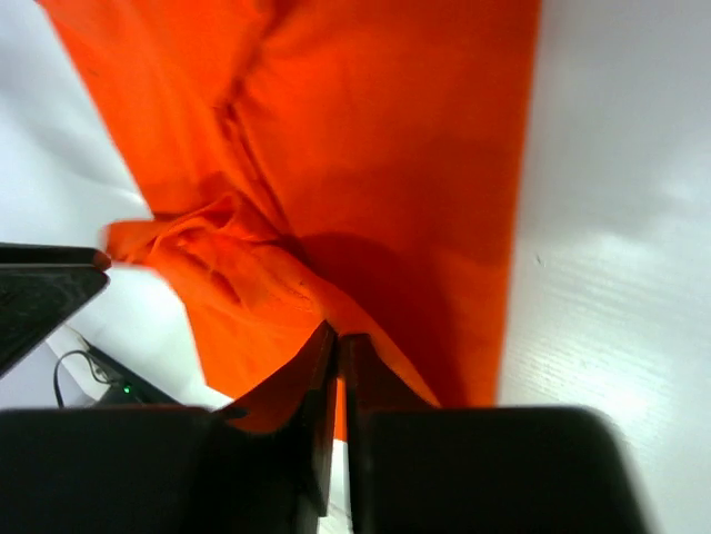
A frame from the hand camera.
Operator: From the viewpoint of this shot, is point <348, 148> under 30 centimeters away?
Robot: yes
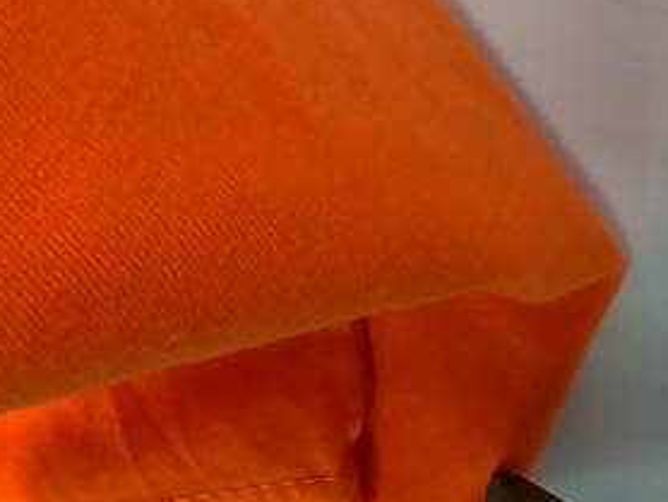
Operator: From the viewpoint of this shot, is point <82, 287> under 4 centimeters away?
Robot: no
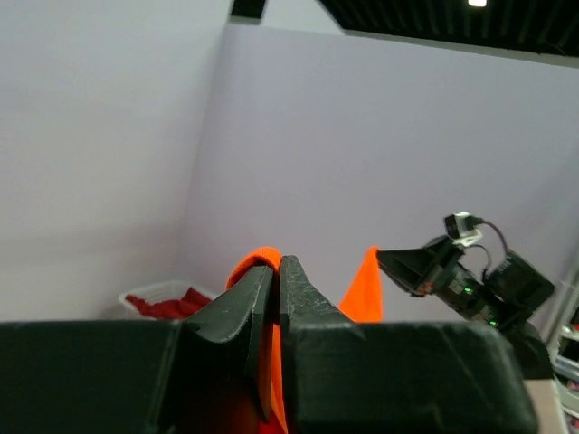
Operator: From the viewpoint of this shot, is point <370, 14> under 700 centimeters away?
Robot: yes
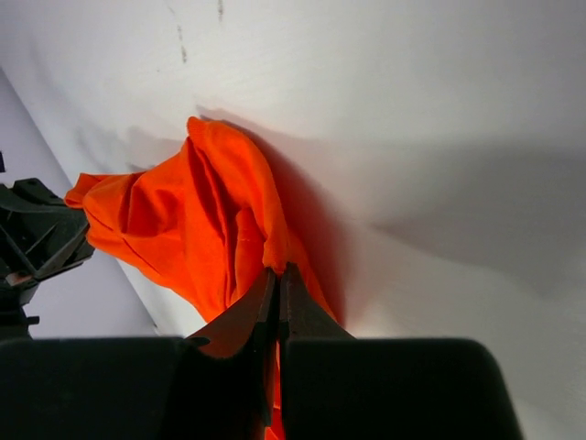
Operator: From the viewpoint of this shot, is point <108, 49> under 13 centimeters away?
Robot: no
